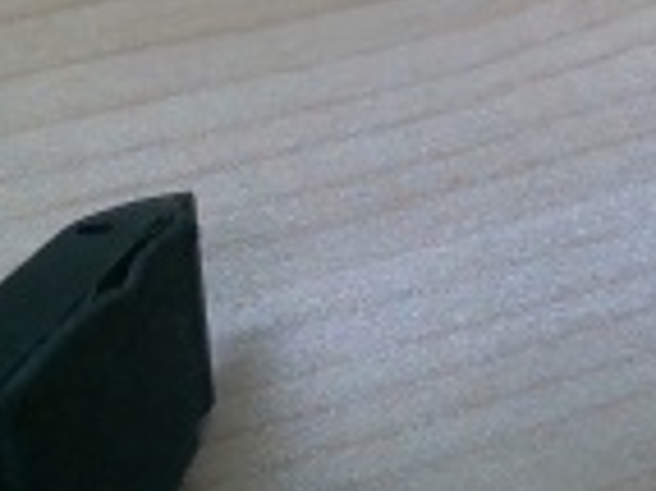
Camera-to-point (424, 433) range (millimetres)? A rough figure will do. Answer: The distance between the lens and point (424, 433) is 104 mm.
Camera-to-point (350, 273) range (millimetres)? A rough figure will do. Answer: The distance between the lens and point (350, 273) is 113 mm.
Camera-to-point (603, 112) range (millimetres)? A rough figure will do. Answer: The distance between the lens and point (603, 112) is 117 mm.
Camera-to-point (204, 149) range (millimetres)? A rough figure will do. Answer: The distance between the lens and point (204, 149) is 123 mm.
